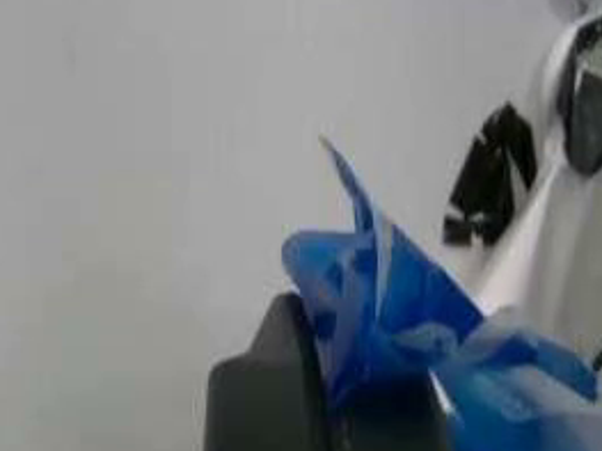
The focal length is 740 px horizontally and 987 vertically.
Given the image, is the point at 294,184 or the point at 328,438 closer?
the point at 328,438

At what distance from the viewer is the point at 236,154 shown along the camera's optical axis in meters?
0.411

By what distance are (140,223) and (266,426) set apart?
1.009ft

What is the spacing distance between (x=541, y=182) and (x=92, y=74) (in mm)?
254

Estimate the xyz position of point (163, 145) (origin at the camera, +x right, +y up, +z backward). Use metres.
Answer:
(-0.073, 0.031, -0.399)

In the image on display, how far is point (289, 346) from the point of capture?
0.416 ft

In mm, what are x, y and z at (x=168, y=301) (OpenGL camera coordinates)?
(-75, -33, -416)

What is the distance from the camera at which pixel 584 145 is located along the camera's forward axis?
0.440m

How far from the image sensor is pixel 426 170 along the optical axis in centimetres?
44.4

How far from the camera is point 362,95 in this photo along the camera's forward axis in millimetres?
425

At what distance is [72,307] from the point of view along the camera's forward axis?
402 millimetres

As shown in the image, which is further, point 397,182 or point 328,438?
point 397,182

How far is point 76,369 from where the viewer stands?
409 millimetres

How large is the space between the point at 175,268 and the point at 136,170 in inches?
1.85

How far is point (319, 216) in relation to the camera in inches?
16.98

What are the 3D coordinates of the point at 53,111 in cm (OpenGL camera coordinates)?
(-12.7, 4.3, -37.9)

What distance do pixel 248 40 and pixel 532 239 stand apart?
18.2cm

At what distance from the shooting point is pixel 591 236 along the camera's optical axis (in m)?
0.462

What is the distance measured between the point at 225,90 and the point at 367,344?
29.1 centimetres

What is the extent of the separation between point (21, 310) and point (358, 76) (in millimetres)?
207
